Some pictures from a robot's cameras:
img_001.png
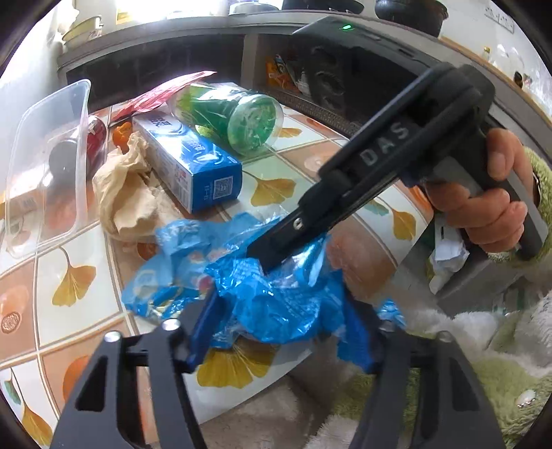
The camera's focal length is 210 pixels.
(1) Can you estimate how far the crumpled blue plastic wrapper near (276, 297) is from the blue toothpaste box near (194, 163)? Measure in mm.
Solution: ~123 millimetres
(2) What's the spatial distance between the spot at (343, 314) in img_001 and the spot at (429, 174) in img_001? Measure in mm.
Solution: ~80 millimetres
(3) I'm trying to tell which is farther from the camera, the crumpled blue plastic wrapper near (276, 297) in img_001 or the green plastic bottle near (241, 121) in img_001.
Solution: the green plastic bottle
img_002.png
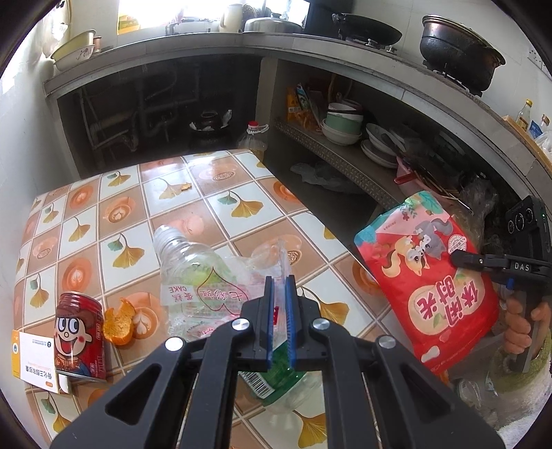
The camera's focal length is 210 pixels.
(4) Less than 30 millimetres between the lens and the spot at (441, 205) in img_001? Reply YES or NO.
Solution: NO
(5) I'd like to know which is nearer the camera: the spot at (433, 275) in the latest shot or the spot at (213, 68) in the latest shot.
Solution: the spot at (433, 275) in the latest shot
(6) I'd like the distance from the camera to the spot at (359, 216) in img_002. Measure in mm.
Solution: ~1085 millimetres
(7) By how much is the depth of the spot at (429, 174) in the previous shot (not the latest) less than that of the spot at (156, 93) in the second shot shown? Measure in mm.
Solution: 834 millimetres
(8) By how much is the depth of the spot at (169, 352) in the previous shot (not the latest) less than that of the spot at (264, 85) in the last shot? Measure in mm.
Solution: 785 millimetres
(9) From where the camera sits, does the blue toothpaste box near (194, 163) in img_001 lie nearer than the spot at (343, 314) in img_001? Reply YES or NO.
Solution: NO
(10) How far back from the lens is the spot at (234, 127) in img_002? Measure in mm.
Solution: ~1089 millimetres
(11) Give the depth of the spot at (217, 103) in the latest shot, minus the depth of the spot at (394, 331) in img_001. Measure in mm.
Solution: 1100 millimetres
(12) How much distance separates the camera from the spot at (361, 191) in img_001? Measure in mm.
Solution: ~79 millimetres
